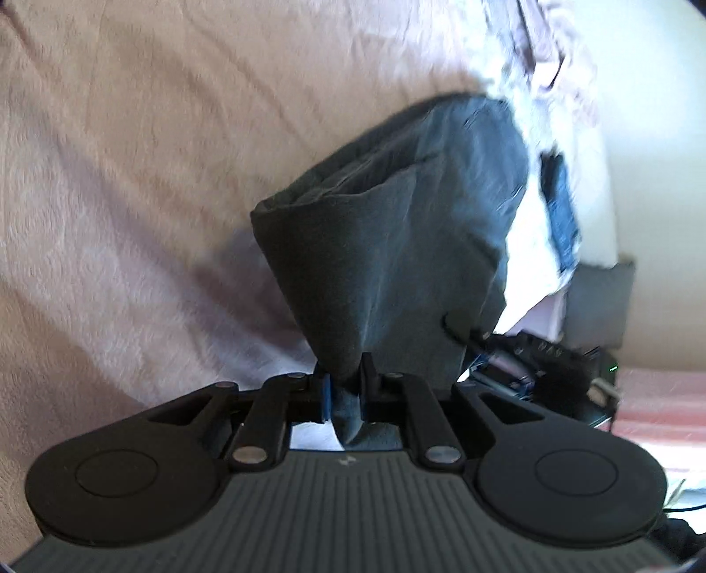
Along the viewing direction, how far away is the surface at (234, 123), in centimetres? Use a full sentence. The depth of the surface at (234, 123) is 17.4 cm.
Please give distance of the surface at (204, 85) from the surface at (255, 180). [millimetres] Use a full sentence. Measured in 3D, the distance from the surface at (204, 85) to the surface at (255, 180) is 72 mm.
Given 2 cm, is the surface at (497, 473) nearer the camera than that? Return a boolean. False
